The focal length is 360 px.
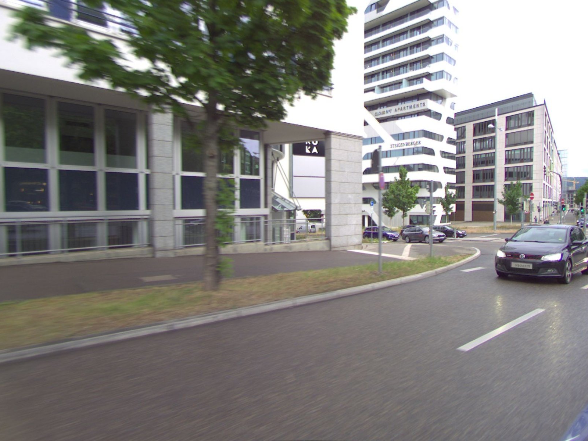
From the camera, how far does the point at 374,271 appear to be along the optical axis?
8897 millimetres

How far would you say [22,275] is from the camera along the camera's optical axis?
316 inches

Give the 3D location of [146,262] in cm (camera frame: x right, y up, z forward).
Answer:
(-396, -109, 1009)

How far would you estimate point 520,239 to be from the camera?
31.6ft

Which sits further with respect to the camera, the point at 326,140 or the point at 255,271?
the point at 326,140

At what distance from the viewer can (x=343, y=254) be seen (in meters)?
14.0

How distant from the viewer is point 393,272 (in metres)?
8.84

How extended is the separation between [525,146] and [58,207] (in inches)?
3216

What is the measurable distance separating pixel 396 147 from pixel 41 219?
221ft

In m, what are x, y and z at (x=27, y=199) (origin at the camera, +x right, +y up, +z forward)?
(-7.64, 0.59, 10.86)

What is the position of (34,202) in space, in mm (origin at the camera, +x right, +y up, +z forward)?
(-7522, 511, 10988)

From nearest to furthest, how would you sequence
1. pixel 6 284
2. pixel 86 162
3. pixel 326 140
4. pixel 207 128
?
pixel 207 128 → pixel 6 284 → pixel 86 162 → pixel 326 140

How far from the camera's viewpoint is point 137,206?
12771mm

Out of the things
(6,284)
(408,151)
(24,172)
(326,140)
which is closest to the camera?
(6,284)

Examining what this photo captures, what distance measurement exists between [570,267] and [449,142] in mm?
71788

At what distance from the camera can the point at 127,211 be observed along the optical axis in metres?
12.4

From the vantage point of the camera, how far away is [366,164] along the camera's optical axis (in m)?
76.4

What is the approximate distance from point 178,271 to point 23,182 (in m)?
5.65

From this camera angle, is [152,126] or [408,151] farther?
[408,151]

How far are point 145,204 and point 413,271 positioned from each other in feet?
30.0

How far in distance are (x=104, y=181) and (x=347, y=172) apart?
31.4 ft

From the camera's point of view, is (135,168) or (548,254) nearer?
(548,254)

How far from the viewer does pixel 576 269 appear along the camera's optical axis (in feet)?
29.1
